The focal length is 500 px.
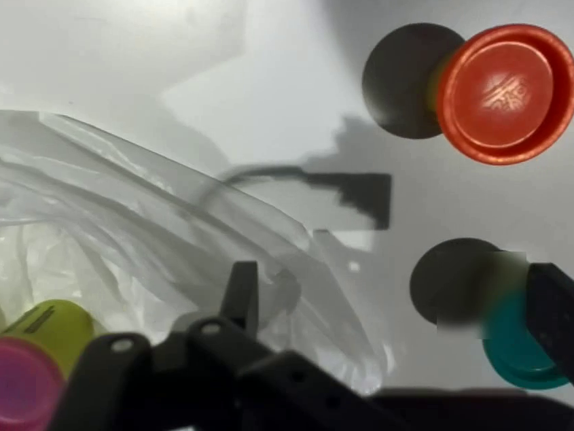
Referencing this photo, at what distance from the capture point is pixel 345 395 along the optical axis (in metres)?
0.09

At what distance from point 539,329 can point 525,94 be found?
8.9 centimetres

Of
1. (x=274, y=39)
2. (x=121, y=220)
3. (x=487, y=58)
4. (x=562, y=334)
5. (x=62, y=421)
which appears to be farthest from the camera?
(x=274, y=39)

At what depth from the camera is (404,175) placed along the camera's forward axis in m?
0.25

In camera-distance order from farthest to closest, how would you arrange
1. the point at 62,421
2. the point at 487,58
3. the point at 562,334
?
the point at 487,58 > the point at 562,334 > the point at 62,421

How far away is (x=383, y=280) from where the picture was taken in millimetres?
265

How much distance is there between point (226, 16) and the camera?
22.6 centimetres

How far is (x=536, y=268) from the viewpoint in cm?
15.1

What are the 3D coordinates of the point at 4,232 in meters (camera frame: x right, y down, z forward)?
(-0.145, 0.009, 0.260)

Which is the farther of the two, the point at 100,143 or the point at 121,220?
the point at 100,143

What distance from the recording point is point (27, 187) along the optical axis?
0.683ft

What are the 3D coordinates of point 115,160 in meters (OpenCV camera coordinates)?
(-0.080, -0.026, 0.236)

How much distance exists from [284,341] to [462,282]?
0.11 metres

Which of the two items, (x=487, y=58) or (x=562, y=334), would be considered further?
(x=487, y=58)

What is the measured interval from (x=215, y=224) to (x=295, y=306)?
5.4 centimetres

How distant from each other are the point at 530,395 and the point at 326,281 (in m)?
0.14

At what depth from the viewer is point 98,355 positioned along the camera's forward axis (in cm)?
10.5

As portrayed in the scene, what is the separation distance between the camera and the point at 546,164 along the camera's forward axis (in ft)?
0.80

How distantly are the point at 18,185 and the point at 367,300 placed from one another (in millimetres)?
176

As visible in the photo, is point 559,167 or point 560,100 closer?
point 560,100

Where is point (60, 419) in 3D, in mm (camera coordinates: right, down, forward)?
(-39, 35, 88)

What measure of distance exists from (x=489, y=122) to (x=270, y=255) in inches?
4.46

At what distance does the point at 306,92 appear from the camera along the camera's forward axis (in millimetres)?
236
